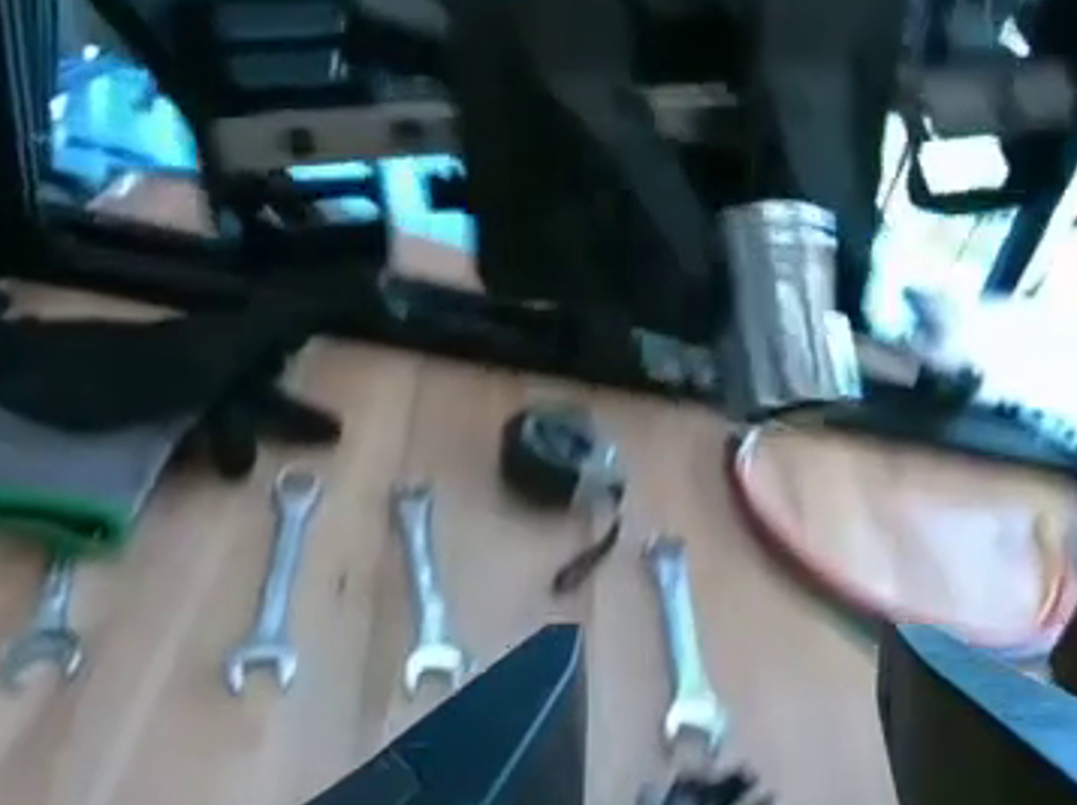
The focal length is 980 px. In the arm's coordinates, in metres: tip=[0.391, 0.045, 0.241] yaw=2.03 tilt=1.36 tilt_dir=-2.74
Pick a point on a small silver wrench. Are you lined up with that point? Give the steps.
Small silver wrench: pixel (263, 652)
Going straight down, the gripper lands: below the picture
Gap right in the picture ≈ -0.114 m
Gap up in the picture ≈ 0.220 m
Picture right, in the arm's axes = (cos(yaw), sin(yaw)) = (cos(2.03), sin(2.03)) = (-0.443, 0.896)
Picture up, in the arm's axes = (-sin(yaw), cos(yaw)) = (-0.896, -0.443)
Move = gap right × picture right + gap up × picture up = -0.114 × (-0.443, 0.896) + 0.220 × (-0.896, -0.443) = (-0.147, -0.200) m
New position = tip + move = (0.391, 0.045) + (-0.147, -0.200) = (0.244, -0.155) m
Distance to move = √((-0.147)² + (-0.200)²) = 0.248 m
Lined up (within 0.02 m)? 0.248 ≥ 0.02, so no
